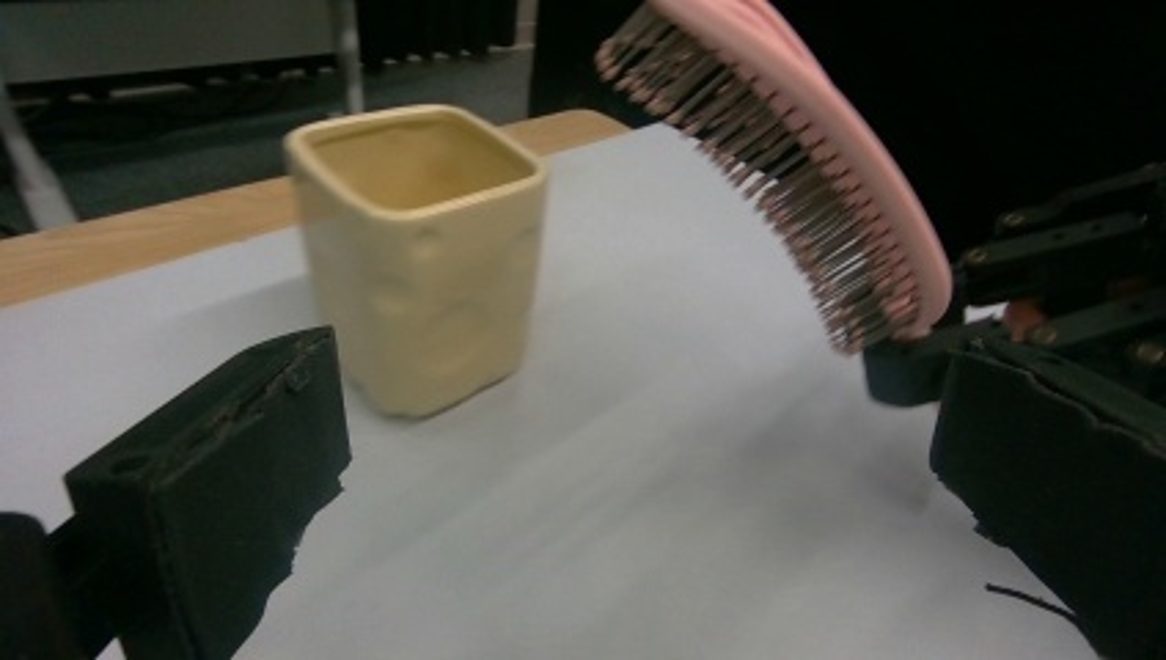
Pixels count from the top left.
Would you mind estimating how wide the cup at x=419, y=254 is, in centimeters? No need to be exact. It's about 10 cm across.
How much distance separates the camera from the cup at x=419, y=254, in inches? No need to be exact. 8 in or so.
